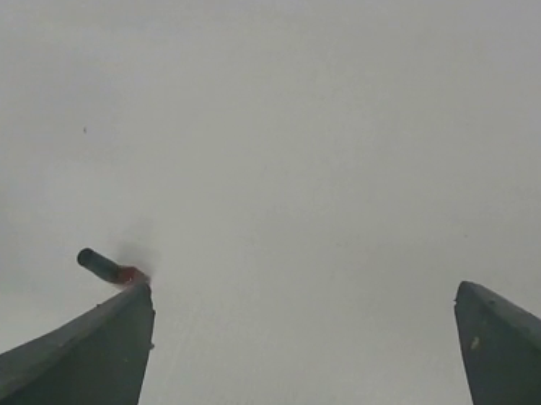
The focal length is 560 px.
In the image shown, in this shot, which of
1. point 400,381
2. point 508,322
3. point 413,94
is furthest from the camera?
point 413,94

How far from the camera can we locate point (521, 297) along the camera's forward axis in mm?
385

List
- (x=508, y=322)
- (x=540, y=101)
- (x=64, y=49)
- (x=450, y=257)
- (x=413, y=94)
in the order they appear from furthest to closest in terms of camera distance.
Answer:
1. (x=64, y=49)
2. (x=413, y=94)
3. (x=540, y=101)
4. (x=450, y=257)
5. (x=508, y=322)

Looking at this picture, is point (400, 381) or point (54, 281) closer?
point (400, 381)

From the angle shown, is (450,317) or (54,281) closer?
(450,317)

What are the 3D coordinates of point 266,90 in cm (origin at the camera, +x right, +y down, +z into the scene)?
(-0.3, -10.5, 53.7)

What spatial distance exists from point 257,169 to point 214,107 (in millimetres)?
88

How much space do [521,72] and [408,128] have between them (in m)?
0.107

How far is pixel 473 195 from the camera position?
1.413 ft

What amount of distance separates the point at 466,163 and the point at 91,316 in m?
0.384

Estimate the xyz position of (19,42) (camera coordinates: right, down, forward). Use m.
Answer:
(-0.286, -0.182, 0.672)

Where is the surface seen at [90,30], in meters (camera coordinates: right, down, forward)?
(-0.199, -0.190, 0.647)

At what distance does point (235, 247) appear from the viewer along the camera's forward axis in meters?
0.468

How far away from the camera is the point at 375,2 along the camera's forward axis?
55.0cm

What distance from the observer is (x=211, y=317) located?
44.5 centimetres

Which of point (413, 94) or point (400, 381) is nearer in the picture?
point (400, 381)

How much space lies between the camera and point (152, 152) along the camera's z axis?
541 mm

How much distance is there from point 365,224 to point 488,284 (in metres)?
0.105

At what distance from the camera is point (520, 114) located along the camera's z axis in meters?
0.452

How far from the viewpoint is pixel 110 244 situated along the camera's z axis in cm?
50.5

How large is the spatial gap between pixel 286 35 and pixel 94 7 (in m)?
0.245

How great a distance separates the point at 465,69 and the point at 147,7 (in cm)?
35.4

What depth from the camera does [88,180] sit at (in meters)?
0.546
